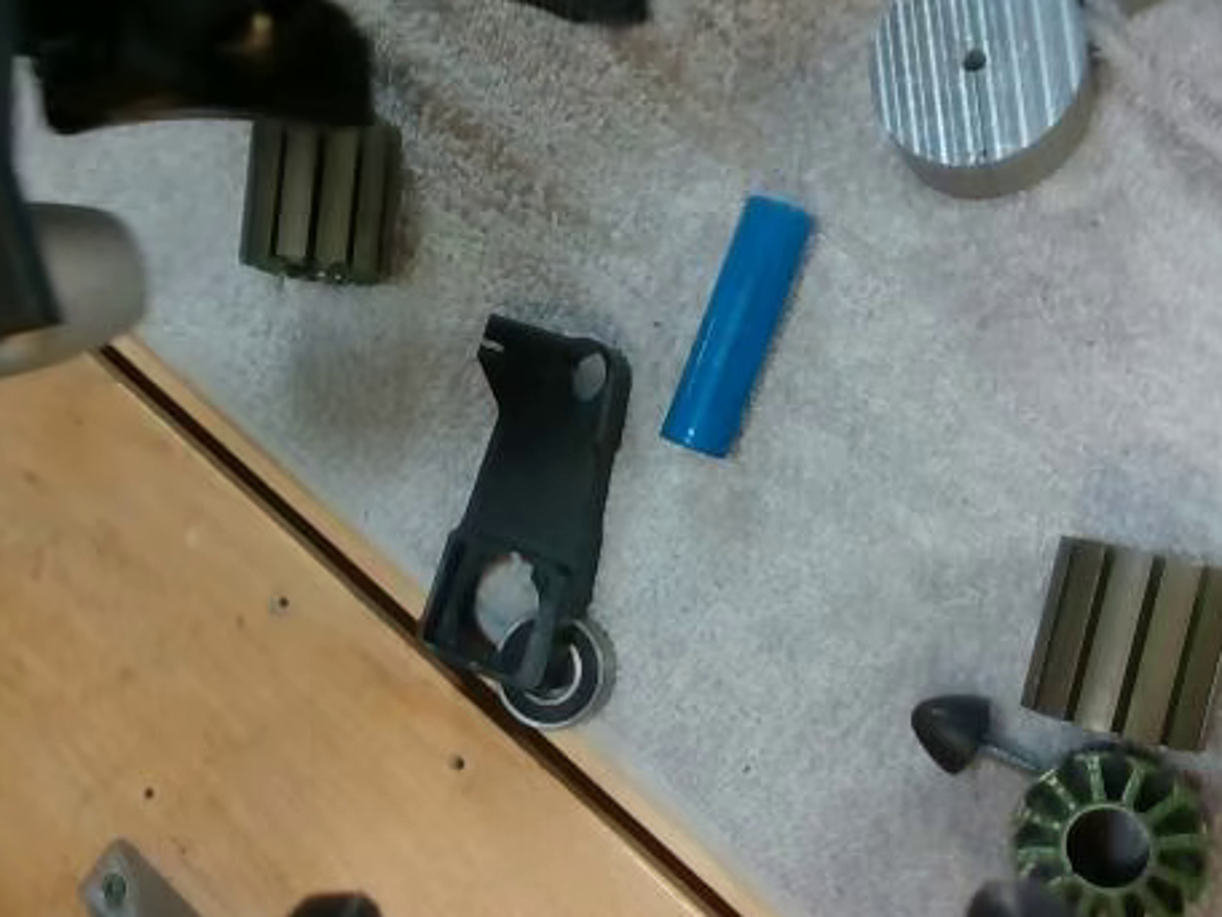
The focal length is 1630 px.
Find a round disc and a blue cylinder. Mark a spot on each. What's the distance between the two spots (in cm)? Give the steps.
Round disc: pixel (982, 63), depth ≈ 37.6 cm
Blue cylinder: pixel (767, 250), depth ≈ 40.5 cm
Difference across the image ≈ 5.9 cm
Depth difference = 40.5 − 37.6 = 2.9 cm
Straight-line distance = √(difference across the image² + depth difference²) = √(5.9² + 2.9²) = 6.6 cm
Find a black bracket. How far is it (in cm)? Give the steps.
Position in the image: (534, 510)
Opposite edges: (492, 675), (565, 337)
Apparent size = √((565 − 492)² + (675 − 337)²) = 346 px
Actual size ≈ 9.0 cm
Distance from the camera = focal length × actual size / apparent size = 1630 × 9.0 / 346 = 42.4 cm
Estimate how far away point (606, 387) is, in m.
0.420
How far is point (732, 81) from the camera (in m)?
0.425
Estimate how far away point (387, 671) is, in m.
0.450
